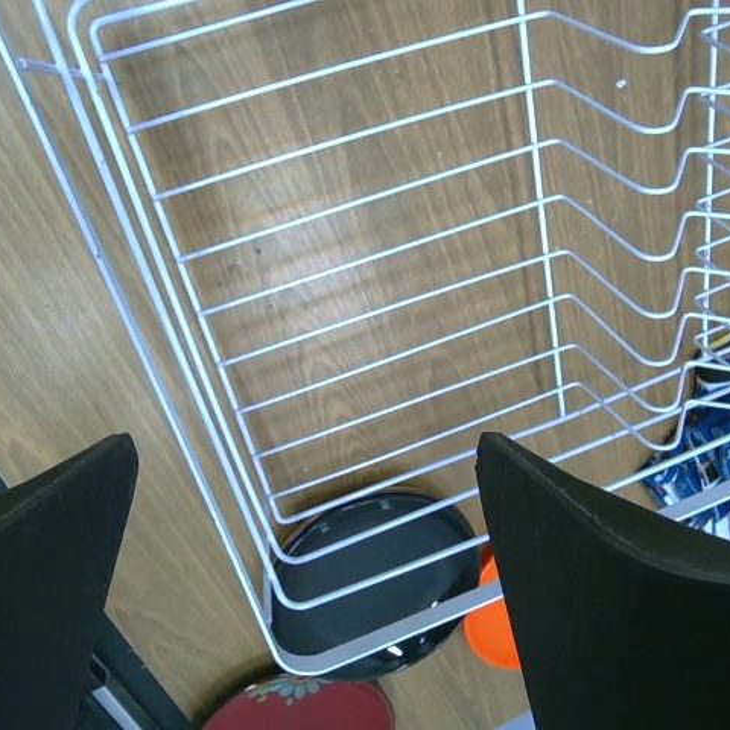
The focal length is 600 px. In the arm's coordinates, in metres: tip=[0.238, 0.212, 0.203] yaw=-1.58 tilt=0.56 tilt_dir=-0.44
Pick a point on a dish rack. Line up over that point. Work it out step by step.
Dish rack: at (329, 315)
Going straight down, the gripper lands at: (224, 283)
Gap right in the picture ≈ 0.057 m
Gap up in the picture ≈ -0.022 m
Picture right, in the arm's axes = (cos(yaw), sin(yaw)) = (cos(-1.58), sin(-1.58)) = (-0.009, -1.000)
Picture up, in the arm's axes = (-sin(yaw), cos(yaw)) = (1.000, -0.009)
Move = gap right · picture right + gap up · picture up = 0.057 · (-0.009, -1.000) + (-0.022) · (1.000, -0.009) = (-0.023, -0.057) m
Goal = tip + move = (0.238, 0.212) + (-0.023, -0.057) = (0.215, 0.155) m
Length of the move = √((-0.023)² + (-0.057)²) = 0.061 m
Lined up to begin with (within 0.02 m)? 0.061 ≥ 0.02, so no
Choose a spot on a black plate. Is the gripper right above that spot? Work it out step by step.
Black plate: at (315, 630)
Going straight down, the gripper lands at: (224, 283)
Gap right in the picture ≈ 0.043 m
Gap up in the picture ≈ -0.240 m
Picture right, in the arm's axes = (cos(yaw), sin(yaw)) = (cos(-1.58), sin(-1.58)) = (-0.009, -1.000)
Picture up, in the arm's axes = (-sin(yaw), cos(yaw)) = (1.000, -0.009)
Move = gap right · picture right + gap up · picture up = 0.043 · (-0.009, -1.000) + (-0.240) · (1.000, -0.009) = (-0.240, -0.041) m
Goal = tip + move = (0.238, 0.212) + (-0.240, -0.041) = (-0.002, 0.171) m
Length of the move = √((-0.240)² + (-0.041)²) = 0.243 m
Lined up (within 0.02 m)? 0.243 ≥ 0.02, so no
